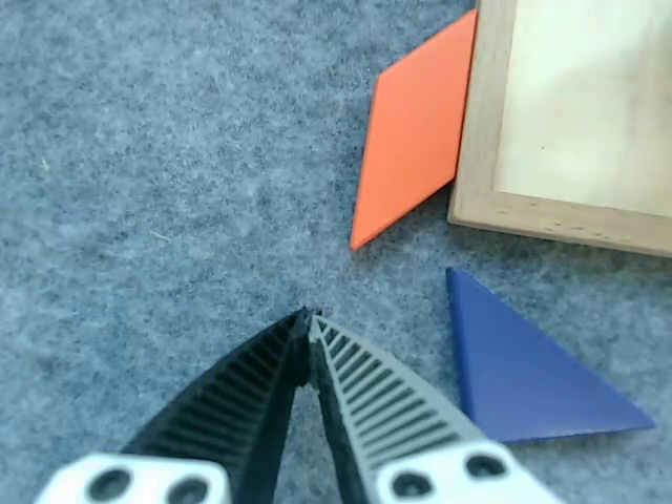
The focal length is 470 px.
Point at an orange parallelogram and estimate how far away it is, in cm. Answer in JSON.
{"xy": [414, 133], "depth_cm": 12.5}
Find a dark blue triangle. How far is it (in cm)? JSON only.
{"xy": [526, 389], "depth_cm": 12.0}
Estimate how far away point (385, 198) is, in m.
0.124
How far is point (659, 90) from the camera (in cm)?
13.0
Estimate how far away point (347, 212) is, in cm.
13.3
